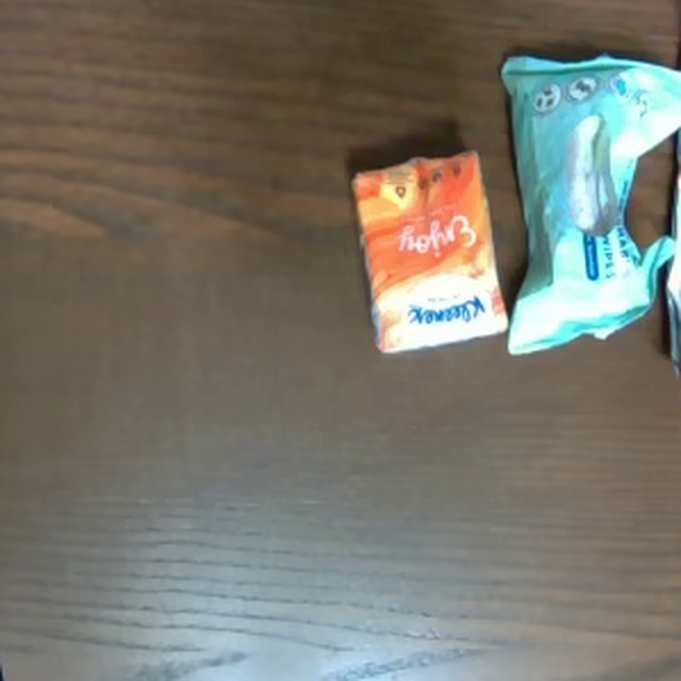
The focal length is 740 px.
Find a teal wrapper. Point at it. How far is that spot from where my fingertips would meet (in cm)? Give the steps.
Where the fingertips would meet: pixel (343, 661), depth: about 9.5 cm
Teal wrapper: pixel (604, 105), depth: about 28.4 cm
Ahead = object depth - fingertip depth = 28.4 - 9.5 = 18.9 cm
Right of the fingertips: about 9.9 cm
Down from the fingertips: about -14.7 cm
Straight-line distance = sqrt(ahead^2 + right^2 + down^2) = sqrt(18.9^2 + 9.9^2 + (-14.7)^2) = 25.9 cm
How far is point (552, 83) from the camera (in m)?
0.297
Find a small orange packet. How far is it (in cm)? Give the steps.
Position in the image: (417, 197)
Opposite edges: (413, 160), (444, 342)
Apparent size = sqrt((444 - 413)^2 + (342 - 160)^2) = 185 px
Real size: about 7.5 cm
Distance from the camera = focal length * real size / apparent size = 740 * 7.5 / 185 = 30.0 cm
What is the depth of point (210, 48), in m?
0.318
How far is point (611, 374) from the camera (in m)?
0.330
